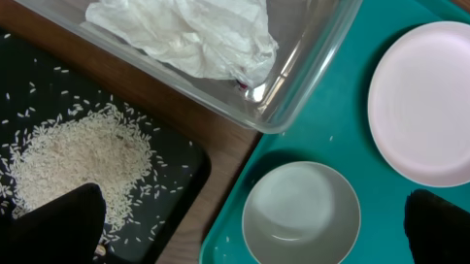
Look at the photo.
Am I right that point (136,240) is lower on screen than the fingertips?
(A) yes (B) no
A
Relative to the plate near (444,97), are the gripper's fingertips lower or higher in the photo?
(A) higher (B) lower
B
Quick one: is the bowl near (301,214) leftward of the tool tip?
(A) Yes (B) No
B
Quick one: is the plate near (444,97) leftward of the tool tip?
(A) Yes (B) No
B
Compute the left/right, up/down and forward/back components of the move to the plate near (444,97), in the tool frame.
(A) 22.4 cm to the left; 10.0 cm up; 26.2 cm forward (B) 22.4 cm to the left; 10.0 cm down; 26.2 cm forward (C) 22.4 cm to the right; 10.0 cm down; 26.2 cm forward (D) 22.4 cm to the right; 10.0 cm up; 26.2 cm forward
C
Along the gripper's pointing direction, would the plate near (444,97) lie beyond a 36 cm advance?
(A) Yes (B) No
B
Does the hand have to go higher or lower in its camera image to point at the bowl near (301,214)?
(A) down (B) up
A
